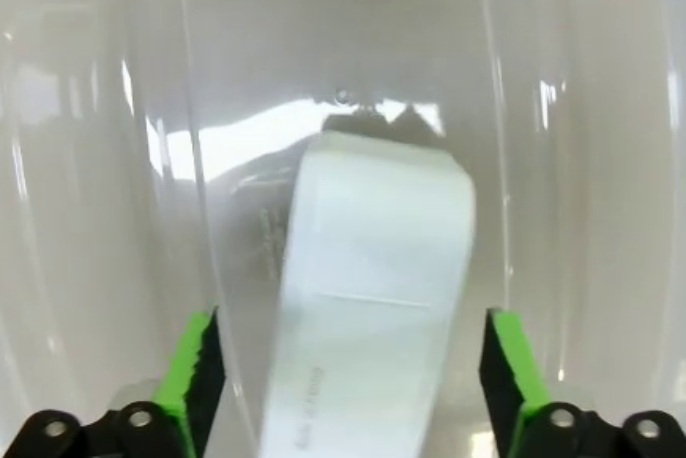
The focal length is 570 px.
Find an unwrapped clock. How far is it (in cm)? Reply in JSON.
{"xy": [366, 297], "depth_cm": 15.2}
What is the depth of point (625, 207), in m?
0.203
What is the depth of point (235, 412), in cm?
24.0
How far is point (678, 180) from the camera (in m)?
0.190
